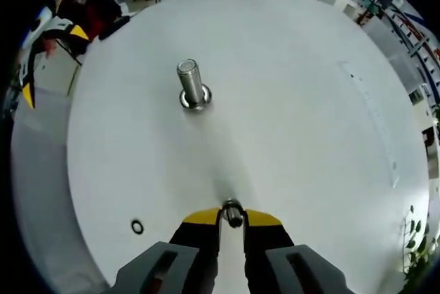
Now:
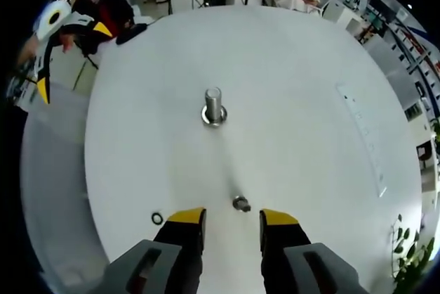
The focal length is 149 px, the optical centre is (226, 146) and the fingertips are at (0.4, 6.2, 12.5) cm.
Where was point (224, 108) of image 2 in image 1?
[208, 88]
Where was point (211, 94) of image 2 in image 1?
[183, 67]
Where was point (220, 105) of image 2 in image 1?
[199, 83]
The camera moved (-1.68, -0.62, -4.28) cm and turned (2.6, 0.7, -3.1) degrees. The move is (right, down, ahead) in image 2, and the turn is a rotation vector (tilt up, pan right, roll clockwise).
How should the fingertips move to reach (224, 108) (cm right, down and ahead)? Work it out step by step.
Match in image 1: (208, 88)
Lens distortion: small
Corrected for the turn = (208, 88) rotated by (-2.6, -0.7, 3.1) degrees = (209, 95)
Parallax in x = 209 - 224 = -15 px
Pixels from centre = 209 - 226 = -17 px
Depth = (focal length * move right - pixels from centre * move ahead) / parallax = (149 * (-1.68) - (-17) * (-4.28)) / (-15) = (-250.32 - 72.76) / (-15) = -323.08 / (-15) = 21.5 cm
Right of the camera = (x - centre x) * depth / focal length = (224 - 226) * 21.5 / 149 = -0.3 cm
Down from the camera = (y - centre y) * depth / focal length = (108 - 146) * 21.5 / 149 = -5.5 cm
From the fingertips = (right, down, depth) - fingertips = (-0.3, -5.5, 21.5) - (0.4, 6.2, 12.5) = (-0.7, -11.7, 9.0) cm
Would the fingertips close on that exact spot? no
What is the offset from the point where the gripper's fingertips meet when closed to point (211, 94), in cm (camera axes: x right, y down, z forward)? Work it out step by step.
Match in image 1: (183, 67)
Lens distortion: too large to triangulate
Estimated depth ≈ 15.9 cm
Right of the camera ≈ -1.6 cm
Down from the camera ≈ -5.7 cm
From the fingertips = (right, down, depth) - fingertips = (-1.6, -5.7, 15.9) - (0.4, 6.2, 12.5) = (-2.0, -11.9, 3.4) cm
Would the fingertips close on that exact spot? no
